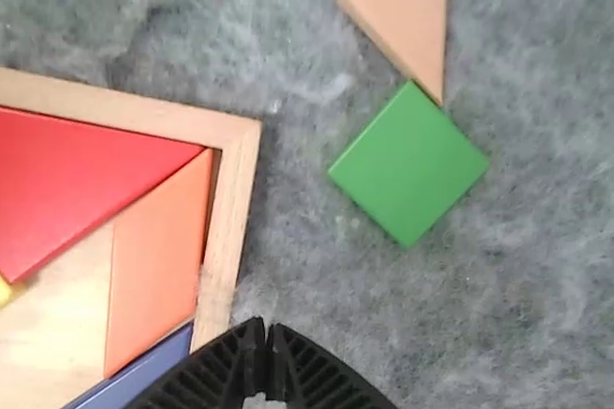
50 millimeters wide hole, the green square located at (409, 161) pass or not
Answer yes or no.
Yes

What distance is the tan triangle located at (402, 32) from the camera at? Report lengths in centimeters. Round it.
Approximately 14 centimeters.

